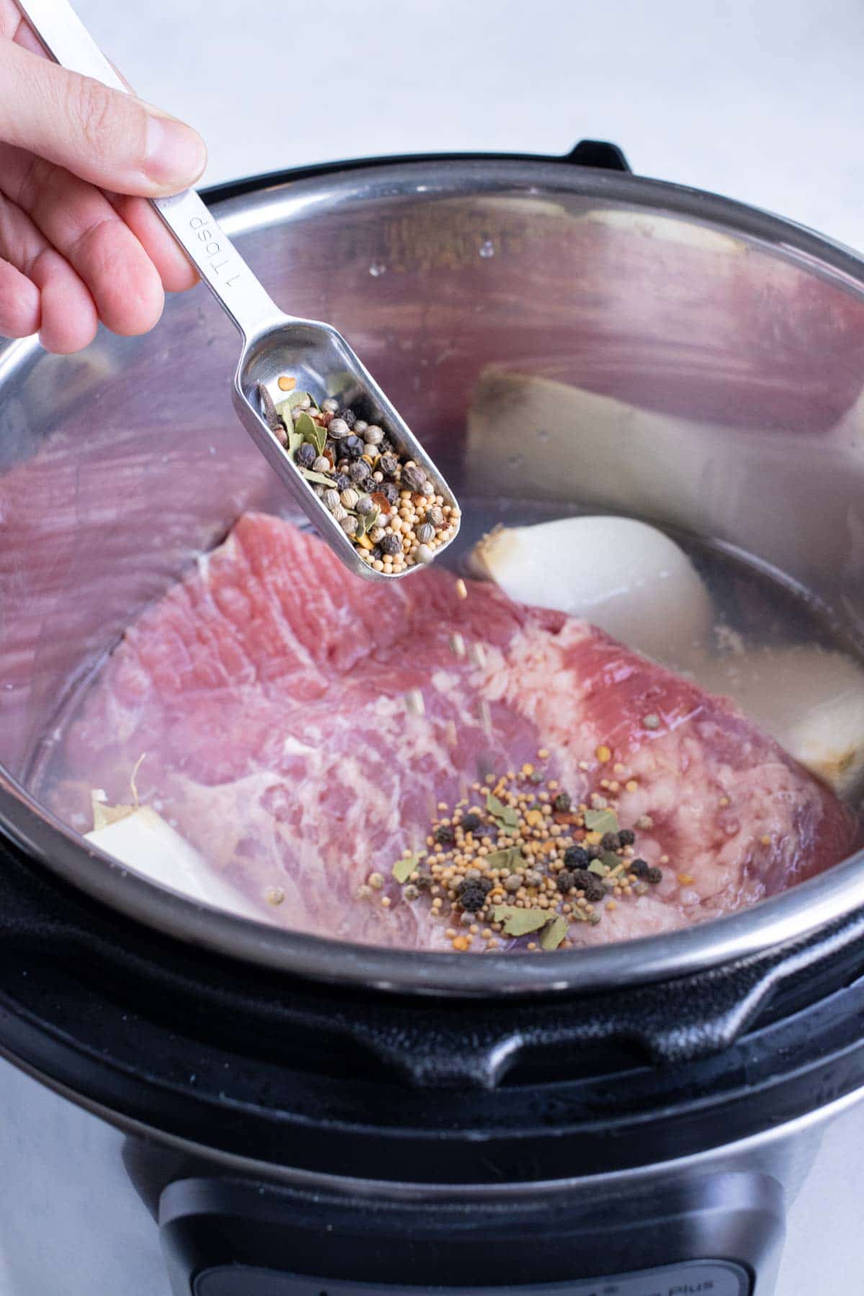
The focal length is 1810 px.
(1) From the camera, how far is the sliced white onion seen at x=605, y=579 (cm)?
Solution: ~50.7 cm
